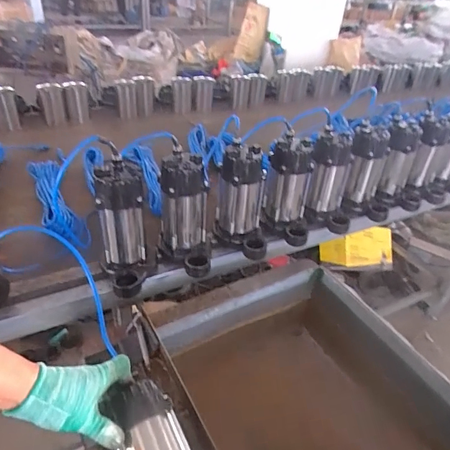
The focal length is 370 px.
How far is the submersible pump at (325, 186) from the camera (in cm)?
97.2
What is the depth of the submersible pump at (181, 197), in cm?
81.2
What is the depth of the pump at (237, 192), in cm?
85.4
